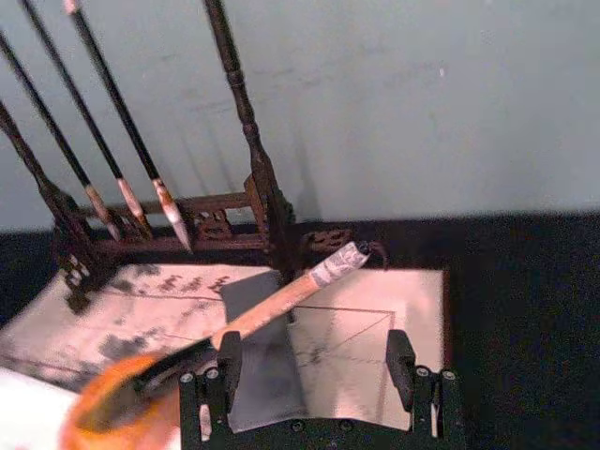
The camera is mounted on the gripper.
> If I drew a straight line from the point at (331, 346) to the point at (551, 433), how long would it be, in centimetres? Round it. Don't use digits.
fifteen centimetres
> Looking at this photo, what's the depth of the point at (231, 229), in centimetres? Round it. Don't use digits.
thirty-six centimetres
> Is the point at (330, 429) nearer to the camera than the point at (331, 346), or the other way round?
the point at (330, 429)
